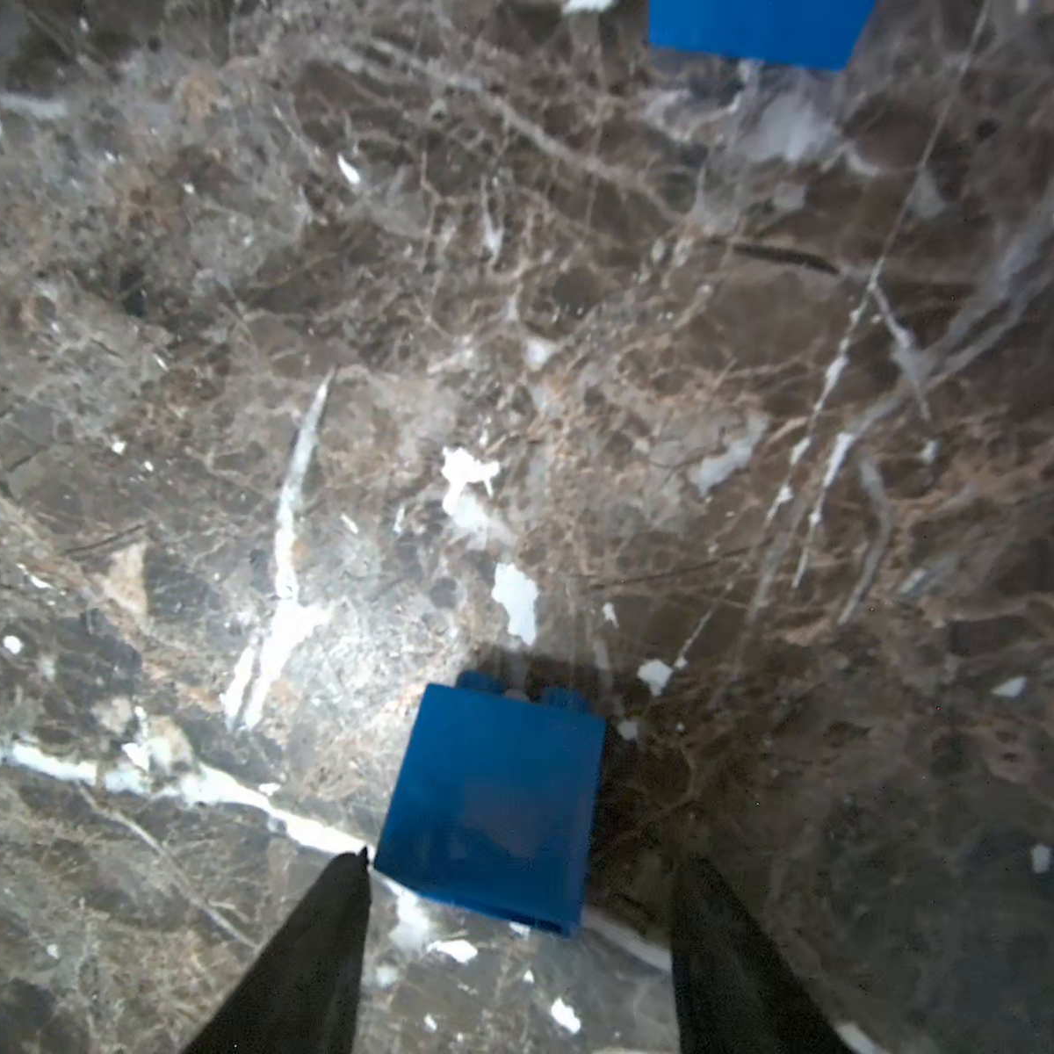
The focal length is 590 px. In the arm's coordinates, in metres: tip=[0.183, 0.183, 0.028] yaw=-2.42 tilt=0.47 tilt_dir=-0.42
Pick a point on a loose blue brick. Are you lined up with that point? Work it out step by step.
Loose blue brick: pixel (491, 809)
Going straight down, the gripper lands at: (516, 879)
Error right in the picture ≈ -0.004 m
Error up in the picture ≈ 0.011 m
Picture right, in the arm's axes = (cos(yaw), sin(yaw)) = (cos(-2.42), sin(-2.42)) = (-0.751, -0.661)
Picture up, in the arm's axes = (-sin(yaw), cos(yaw)) = (0.661, -0.751)
Move = error right × picture right + error up × picture up = -0.004 × (-0.751, -0.661) + 0.011 × (0.661, -0.751) = (0.010, -0.006) m
New position = tip + move = (0.183, 0.183) + (0.010, -0.006) = (0.193, 0.177) m
Length of the move = √(0.010² + (-0.006)²) = 0.012 m
Lined up (within 0.02 m)? 0.012 < 0.02, so yes
